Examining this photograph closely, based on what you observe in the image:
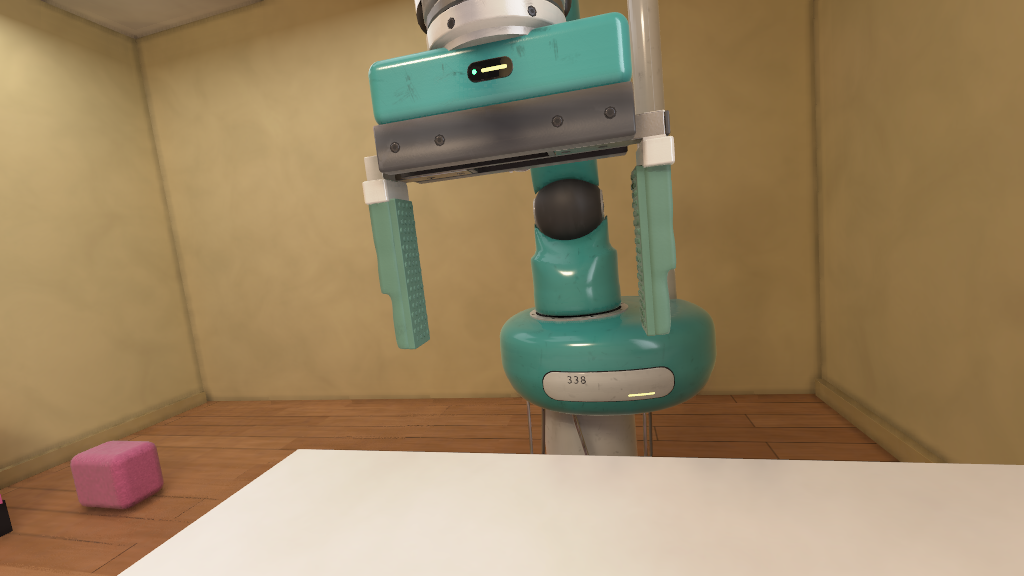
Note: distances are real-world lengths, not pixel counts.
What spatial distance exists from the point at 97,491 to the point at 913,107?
3512 mm

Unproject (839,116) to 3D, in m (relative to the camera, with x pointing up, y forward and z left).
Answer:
(0.766, 1.817, -1.462)

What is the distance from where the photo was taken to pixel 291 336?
9.546 feet

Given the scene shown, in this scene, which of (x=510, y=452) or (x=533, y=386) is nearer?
(x=533, y=386)

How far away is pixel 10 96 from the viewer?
2.25 meters

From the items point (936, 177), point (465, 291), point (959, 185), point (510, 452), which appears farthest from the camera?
point (465, 291)

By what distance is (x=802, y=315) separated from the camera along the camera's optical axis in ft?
7.04

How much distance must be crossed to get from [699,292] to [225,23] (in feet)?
11.37

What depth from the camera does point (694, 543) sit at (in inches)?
11.63

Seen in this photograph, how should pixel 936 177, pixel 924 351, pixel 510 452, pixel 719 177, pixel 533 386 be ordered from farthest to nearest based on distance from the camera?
1. pixel 719 177
2. pixel 510 452
3. pixel 924 351
4. pixel 936 177
5. pixel 533 386

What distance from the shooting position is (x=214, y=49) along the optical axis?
2.75 m

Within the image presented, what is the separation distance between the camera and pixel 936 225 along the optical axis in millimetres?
1328

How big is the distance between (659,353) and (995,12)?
1.45 m

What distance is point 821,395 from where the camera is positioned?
82.54 inches

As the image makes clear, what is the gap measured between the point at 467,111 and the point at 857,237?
2.19 m

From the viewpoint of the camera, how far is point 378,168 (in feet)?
0.64

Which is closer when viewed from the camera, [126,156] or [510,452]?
[510,452]

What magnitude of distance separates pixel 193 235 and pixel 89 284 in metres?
0.66

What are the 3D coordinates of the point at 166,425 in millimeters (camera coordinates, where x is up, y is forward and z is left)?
(-926, 2741, 2328)

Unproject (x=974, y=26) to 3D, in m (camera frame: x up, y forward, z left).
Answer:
(0.733, 1.141, -1.297)

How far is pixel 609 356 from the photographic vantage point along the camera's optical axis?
56.1 cm

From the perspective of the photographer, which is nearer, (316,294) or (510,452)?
(510,452)

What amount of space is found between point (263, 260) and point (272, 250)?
109 millimetres
